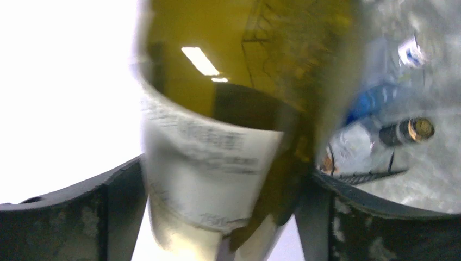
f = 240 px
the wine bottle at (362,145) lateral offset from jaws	7.9 inches to the right.
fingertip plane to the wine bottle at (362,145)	4.8 inches.
